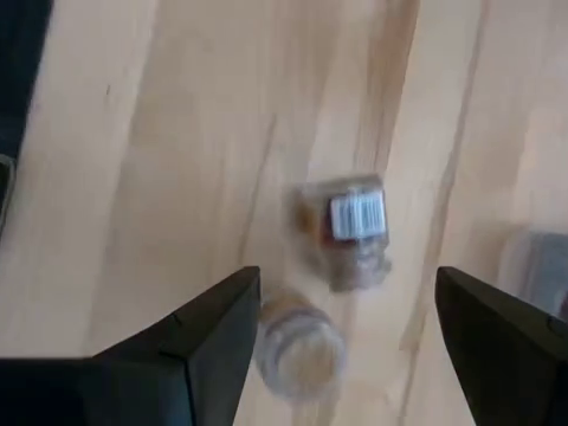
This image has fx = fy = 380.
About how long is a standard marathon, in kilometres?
About 42 kilometres

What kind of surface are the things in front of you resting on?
They are resting on a light-coloured wooden surface.

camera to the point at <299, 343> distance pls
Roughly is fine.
158 millimeters

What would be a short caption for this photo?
Small jars on a wooden surface

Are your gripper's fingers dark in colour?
Yes, the gripper fingers are black.

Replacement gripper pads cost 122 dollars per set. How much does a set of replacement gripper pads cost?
A set of replacement gripper pads costs 122 dollars.

